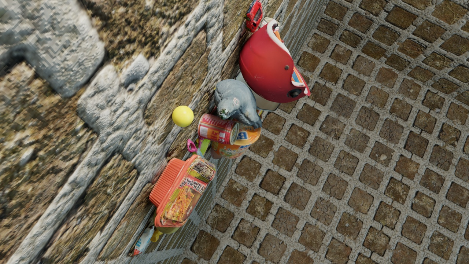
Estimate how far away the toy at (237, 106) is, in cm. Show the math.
Endpoints: (217, 83), (261, 126)
Real span ≈ 15.8 cm
Span in the image = √((261 − 217)² + (126 − 83)²) = 62 px
Focal length ≈ 340 px
Depth = focal length × real span ÷ span in the image = 340 × 15.8 ÷ 62 = 86.6 cm
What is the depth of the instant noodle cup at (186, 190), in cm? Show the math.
Endpoints: (199, 156), (156, 226)
Real span ≈ 20.4 cm
Span in the image = √((199 − 156)² + (226 − 156)²) = 82 px
Depth = focal length × real span ÷ span in the image = 340 × 20.4 ÷ 82 = 84.6 cm
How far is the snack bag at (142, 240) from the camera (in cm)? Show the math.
Endpoints: (153, 225), (133, 255)
Real span ≈ 9.9 cm
Span in the image = √((153 − 133)² + (255 − 225)²) = 36 px
Depth = focal length × real span ÷ span in the image = 340 × 9.9 ÷ 36 = 93.5 cm
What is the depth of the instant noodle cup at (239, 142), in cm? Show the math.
Endpoints: (212, 157), (260, 127)
Real span ≈ 17.9 cm
Span in the image = √((260 − 212)² + (157 − 127)²) = 57 px
Depth = focal length × real span ÷ span in the image = 340 × 17.9 ÷ 57 = 106.8 cm
